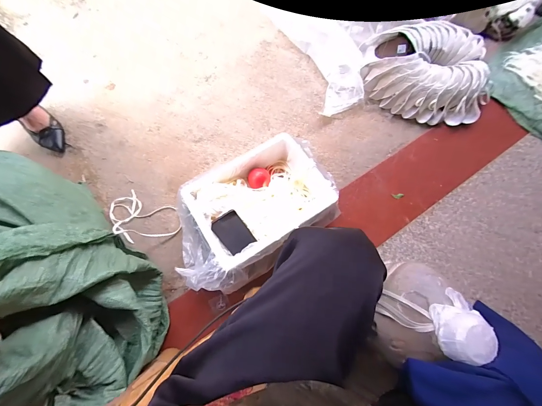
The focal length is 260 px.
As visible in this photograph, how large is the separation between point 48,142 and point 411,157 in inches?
48.46

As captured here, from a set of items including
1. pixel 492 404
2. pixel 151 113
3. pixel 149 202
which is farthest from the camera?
pixel 151 113

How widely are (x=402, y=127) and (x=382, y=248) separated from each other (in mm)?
468

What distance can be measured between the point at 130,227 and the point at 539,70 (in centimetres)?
164.5

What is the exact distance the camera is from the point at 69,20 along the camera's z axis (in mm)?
1014

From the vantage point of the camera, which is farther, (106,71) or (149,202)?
(106,71)

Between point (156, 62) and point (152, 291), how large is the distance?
856mm

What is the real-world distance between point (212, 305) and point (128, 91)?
82.0cm

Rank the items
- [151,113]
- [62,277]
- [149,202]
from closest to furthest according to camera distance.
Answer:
[62,277] < [149,202] < [151,113]

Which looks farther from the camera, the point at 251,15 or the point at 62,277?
the point at 251,15

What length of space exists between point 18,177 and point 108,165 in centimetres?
33.4

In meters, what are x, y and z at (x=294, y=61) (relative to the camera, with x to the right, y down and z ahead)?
(0.095, -0.574, 1.042)

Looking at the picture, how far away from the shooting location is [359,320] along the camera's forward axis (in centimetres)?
32.4

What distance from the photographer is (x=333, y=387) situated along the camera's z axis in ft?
1.000

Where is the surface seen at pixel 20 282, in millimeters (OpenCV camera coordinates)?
(-399, 126, 410)

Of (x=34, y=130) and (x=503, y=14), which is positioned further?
(x=503, y=14)

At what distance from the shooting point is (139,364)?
549mm

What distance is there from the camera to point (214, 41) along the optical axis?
104.1 cm

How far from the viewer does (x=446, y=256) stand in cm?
80.0

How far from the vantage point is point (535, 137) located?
38.93 inches

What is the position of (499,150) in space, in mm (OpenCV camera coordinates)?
(859, -198, 968)

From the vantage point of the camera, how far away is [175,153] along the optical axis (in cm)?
88.3

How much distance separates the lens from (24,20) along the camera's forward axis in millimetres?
1004
